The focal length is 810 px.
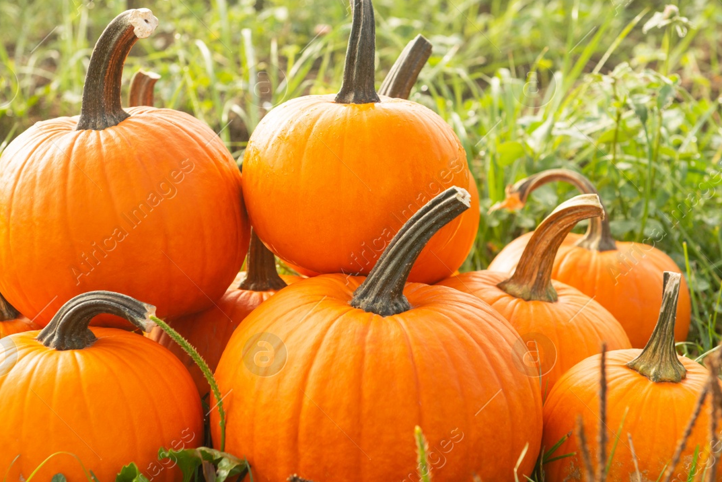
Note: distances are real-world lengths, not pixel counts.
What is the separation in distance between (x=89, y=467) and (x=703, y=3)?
5219mm

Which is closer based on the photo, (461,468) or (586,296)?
(461,468)

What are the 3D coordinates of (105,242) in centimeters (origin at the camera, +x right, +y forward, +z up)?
(-62, 202, 0)

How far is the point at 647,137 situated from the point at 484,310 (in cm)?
153

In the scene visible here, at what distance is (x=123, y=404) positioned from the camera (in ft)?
6.18

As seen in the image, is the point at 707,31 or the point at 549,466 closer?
the point at 549,466

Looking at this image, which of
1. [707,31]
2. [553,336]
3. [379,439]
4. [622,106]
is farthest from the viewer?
[707,31]

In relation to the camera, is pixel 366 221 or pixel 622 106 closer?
pixel 366 221

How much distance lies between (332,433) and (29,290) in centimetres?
90

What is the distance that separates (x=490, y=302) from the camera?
233 centimetres

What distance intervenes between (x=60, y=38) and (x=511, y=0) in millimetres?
3044

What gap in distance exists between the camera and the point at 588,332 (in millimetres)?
2290

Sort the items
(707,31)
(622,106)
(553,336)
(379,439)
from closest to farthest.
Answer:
(379,439) → (553,336) → (622,106) → (707,31)

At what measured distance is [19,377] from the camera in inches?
74.2

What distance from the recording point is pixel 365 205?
2.00 m

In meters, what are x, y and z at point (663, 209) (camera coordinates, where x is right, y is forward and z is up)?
(1.25, 3.28, 0.13)

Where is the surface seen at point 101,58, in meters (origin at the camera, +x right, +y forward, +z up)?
(-0.67, 2.12, 0.47)

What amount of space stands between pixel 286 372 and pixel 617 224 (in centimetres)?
181

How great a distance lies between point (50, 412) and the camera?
6.09 feet

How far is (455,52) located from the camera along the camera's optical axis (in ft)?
14.0

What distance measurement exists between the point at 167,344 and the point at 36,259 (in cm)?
45

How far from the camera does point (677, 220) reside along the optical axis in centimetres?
312

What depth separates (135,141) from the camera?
2.06 m
